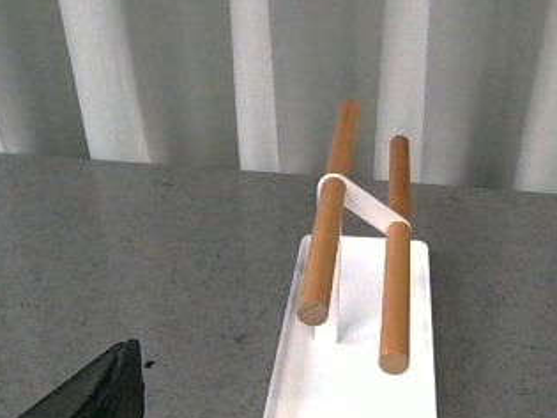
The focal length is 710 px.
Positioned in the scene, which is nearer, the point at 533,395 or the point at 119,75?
the point at 533,395

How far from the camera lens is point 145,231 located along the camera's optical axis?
64.6 centimetres

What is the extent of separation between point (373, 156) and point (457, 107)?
101mm

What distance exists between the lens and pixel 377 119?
2.275ft

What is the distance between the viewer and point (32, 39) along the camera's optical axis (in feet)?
2.451

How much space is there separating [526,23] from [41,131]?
1.713ft

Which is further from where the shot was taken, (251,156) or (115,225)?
(251,156)

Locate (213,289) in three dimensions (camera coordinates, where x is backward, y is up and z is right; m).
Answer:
(-0.569, -0.064, -0.051)

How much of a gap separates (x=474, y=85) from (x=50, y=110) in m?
0.451

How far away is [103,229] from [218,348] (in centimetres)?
19.8

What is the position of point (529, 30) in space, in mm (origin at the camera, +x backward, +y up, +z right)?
(-629, 163, 230)

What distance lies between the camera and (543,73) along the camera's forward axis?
63.3 cm

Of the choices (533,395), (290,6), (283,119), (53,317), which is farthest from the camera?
(283,119)

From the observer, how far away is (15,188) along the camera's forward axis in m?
0.722

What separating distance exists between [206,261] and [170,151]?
20.1 cm

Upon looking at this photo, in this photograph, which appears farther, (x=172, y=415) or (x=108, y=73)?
(x=108, y=73)

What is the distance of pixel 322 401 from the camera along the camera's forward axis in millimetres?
457

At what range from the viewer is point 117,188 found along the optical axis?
716mm

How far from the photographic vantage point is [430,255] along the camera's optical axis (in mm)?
602

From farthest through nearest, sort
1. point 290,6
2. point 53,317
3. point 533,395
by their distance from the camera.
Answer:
1. point 290,6
2. point 53,317
3. point 533,395

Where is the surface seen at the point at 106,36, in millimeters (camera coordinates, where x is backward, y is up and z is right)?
(-681, 160, -158)

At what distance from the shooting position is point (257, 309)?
544mm

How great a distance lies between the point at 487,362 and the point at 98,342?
27.8 cm
